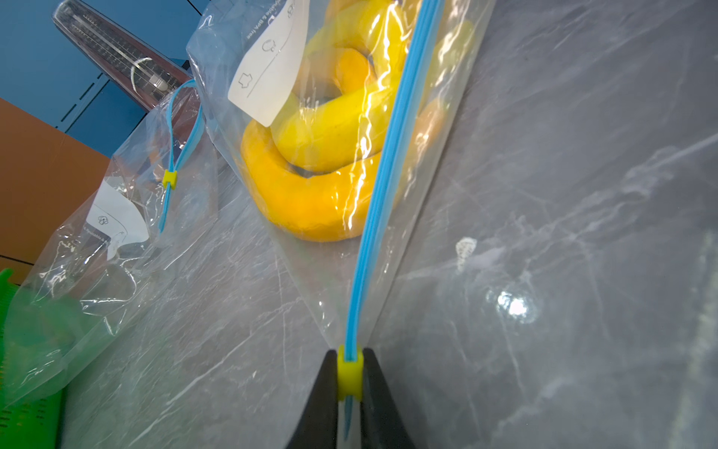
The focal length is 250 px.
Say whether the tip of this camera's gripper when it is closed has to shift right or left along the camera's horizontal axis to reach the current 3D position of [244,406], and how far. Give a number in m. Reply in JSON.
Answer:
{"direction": "left", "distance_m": 0.057}

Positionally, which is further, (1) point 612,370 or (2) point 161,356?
(2) point 161,356

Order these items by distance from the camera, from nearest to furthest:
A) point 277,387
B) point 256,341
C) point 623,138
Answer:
point 623,138 < point 277,387 < point 256,341

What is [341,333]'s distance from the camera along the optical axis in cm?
12.1

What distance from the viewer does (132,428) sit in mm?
181

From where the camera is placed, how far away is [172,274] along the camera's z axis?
0.26 m

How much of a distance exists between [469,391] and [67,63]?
0.67m

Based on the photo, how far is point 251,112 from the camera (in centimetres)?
15.9

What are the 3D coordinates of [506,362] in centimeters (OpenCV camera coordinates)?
(5.1, 4.4, 8.3)

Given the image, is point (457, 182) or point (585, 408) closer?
point (585, 408)

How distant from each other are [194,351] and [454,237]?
19.2 cm

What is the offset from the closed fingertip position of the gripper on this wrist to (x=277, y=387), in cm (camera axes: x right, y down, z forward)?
(-3.8, 2.9, 3.3)

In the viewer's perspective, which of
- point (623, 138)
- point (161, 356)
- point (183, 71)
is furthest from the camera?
point (183, 71)

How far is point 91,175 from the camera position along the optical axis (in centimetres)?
45.1

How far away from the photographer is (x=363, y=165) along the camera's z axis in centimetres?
12.2

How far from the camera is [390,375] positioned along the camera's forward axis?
0.330 ft

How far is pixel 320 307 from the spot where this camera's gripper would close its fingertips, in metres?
0.04

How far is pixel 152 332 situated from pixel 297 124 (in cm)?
22.8

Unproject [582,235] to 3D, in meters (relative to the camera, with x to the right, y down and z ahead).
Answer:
(0.080, 0.005, 0.086)

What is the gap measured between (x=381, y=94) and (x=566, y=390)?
12.1 centimetres

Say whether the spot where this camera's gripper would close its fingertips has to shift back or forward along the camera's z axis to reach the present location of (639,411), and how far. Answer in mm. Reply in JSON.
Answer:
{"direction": "back", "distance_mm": 31}

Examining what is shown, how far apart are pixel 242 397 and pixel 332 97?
0.16 metres

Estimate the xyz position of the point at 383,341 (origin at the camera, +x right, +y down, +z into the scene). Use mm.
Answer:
(14, 49, 108)

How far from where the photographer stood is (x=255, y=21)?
17.8 cm

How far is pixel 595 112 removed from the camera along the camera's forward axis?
10.2cm

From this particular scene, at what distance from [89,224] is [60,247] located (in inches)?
2.36

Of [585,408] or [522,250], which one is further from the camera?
[522,250]
